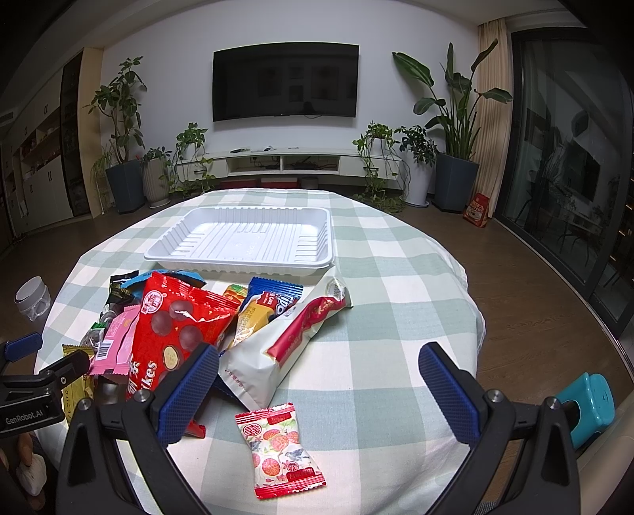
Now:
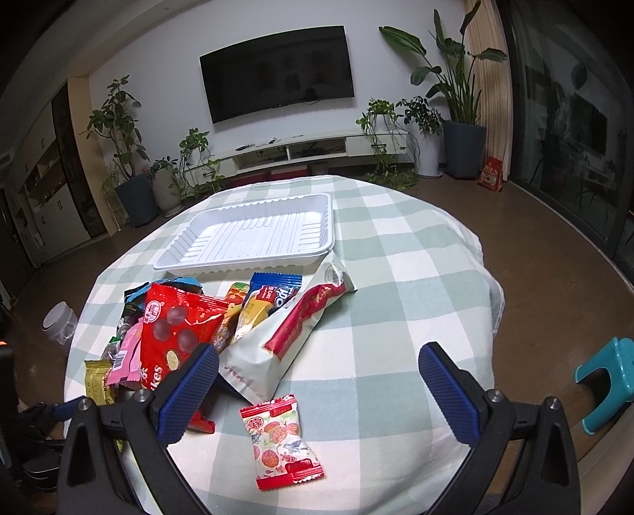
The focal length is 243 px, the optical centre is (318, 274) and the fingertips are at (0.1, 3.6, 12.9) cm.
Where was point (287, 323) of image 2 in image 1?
[290, 331]
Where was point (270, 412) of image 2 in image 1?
[267, 419]
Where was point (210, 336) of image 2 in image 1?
[216, 336]
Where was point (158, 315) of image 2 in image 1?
[159, 306]
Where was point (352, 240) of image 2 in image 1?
[348, 258]
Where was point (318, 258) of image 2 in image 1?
[315, 271]
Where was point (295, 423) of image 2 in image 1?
[295, 431]
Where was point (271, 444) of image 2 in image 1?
[272, 452]
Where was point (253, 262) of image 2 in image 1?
[250, 266]
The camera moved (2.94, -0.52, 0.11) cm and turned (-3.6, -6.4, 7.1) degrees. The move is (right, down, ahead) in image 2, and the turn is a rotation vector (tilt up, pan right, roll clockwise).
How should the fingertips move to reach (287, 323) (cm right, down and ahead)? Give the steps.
Same point in image 1: (290, 331)
Lens distortion: small
Corrected for the turn = (290, 331) rotated by (3.6, 6.4, -7.1) degrees = (324, 316)
Disparity in x = 324 − 287 = 37 px
Pixels from centre = 324 − 318 = 6 px
Depth = (focal length × move right − pixels from centre × move ahead) ÷ disparity = (243 × 2.94 − 6 × 0.11) ÷ 37 = (714.42 − 0.66) ÷ 37 = 713.76 ÷ 37 = 19.3 cm
Right of the camera = (x − centre x) × depth ÷ focal length = (287 − 318) × 19.3 ÷ 243 = -2.5 cm
Down from the camera = (y − centre y) × depth ÷ focal length = (323 − 274) × 19.3 ÷ 243 = 3.9 cm
From the fingertips = (right, down, depth) − fingertips = (-2.5, 3.9, 19.3) − (0.1, 3.6, 12.9) = (-2.6, 0.3, 6.4) cm
Would the fingertips close on that exact spot? no
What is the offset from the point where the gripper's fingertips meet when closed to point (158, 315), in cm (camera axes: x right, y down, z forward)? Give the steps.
Same point in image 1: (159, 306)
Lens distortion: too large to triangulate
Depth by eye ≈ 14.7 cm
Right of the camera ≈ -11.6 cm
Down from the camera ≈ 2.9 cm
From the fingertips = (right, down, depth) − fingertips = (-11.6, 2.9, 14.7) − (0.1, 3.6, 12.9) = (-11.7, -0.7, 1.8) cm
Would the fingertips close on that exact spot? no
